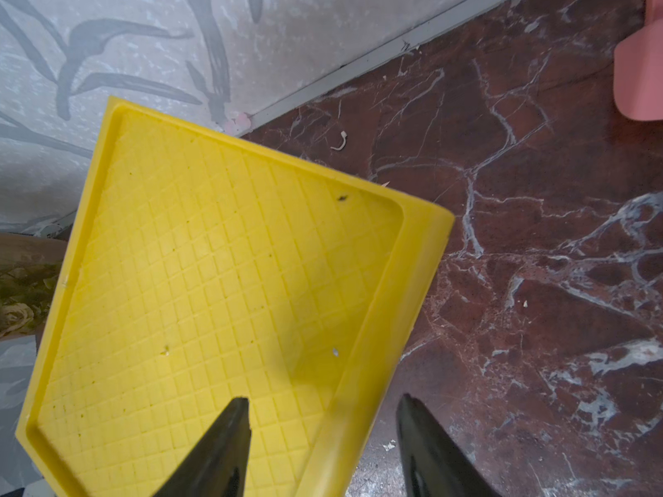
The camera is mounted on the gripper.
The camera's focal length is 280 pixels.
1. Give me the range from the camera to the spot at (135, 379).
13.9 centimetres.
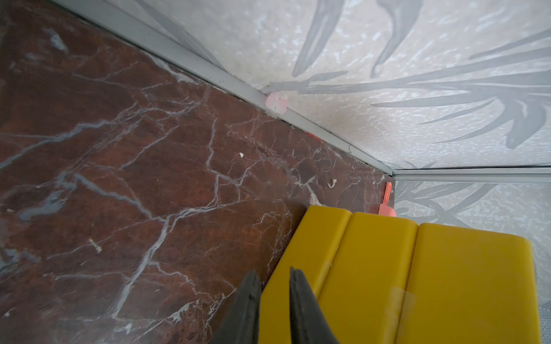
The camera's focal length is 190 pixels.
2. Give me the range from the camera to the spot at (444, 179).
59.5 centimetres.
